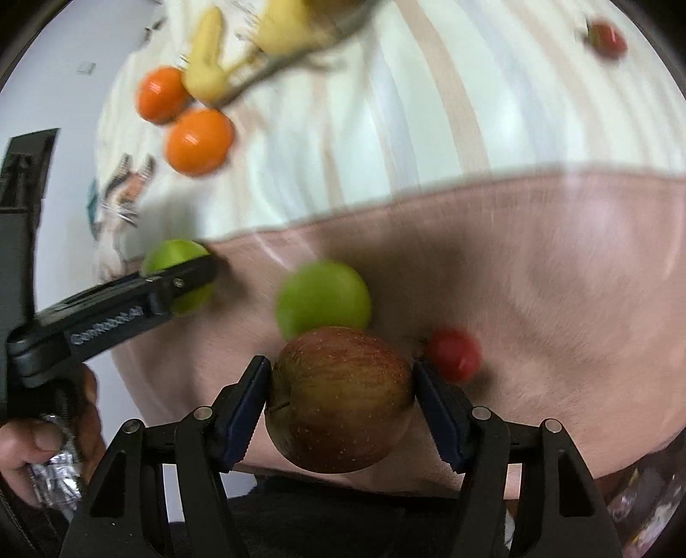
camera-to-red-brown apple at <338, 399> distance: 86 mm
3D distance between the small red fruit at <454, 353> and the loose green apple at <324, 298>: 76 mm
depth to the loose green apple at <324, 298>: 134 mm
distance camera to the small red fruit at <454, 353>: 130 mm
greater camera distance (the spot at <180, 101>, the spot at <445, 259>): the spot at <180, 101>
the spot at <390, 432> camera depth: 91 mm
